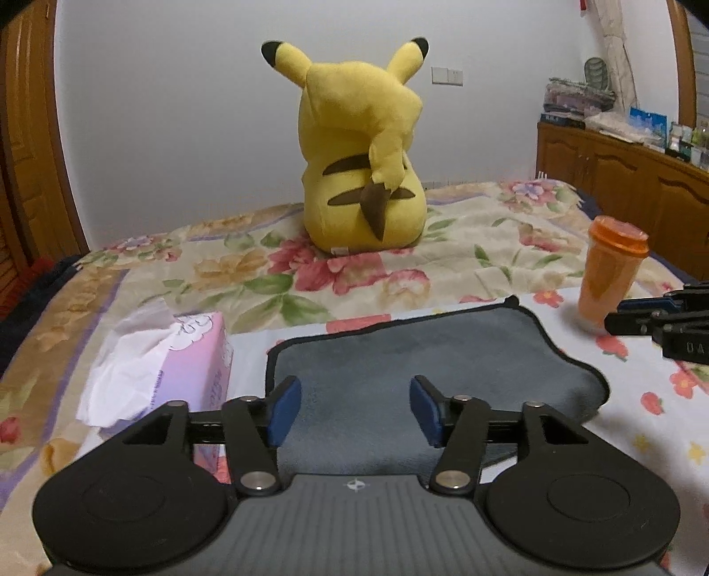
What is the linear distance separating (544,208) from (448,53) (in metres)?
1.059

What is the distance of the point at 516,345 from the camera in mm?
316

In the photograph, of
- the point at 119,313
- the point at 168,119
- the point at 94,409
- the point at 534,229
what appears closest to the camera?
the point at 94,409

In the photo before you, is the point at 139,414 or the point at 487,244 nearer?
the point at 139,414

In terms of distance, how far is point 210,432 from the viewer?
0.294ft

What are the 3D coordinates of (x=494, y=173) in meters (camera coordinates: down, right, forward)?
(-0.738, 0.753, 1.612)

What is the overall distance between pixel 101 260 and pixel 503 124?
1846mm

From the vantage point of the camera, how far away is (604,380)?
23.3cm

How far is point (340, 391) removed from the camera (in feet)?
0.922

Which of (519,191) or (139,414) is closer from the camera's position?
(139,414)

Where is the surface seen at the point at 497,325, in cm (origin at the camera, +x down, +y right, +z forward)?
(2.0, 15.7, 34.9)

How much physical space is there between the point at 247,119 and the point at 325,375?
1382mm

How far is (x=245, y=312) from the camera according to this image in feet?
1.492

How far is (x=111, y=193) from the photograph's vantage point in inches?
48.67

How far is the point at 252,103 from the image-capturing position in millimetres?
1205

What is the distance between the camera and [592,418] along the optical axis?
0.239m

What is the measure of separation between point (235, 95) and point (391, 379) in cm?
144.8

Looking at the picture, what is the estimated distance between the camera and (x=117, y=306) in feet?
1.493

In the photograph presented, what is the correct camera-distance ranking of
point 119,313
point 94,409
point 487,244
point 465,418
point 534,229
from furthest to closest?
1. point 534,229
2. point 487,244
3. point 119,313
4. point 94,409
5. point 465,418

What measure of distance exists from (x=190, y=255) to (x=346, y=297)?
38.5 centimetres

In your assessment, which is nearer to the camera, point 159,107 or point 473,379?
point 473,379

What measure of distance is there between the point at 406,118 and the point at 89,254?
805mm

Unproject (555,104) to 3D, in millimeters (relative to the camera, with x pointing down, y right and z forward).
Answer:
(-1111, 1081, 1307)
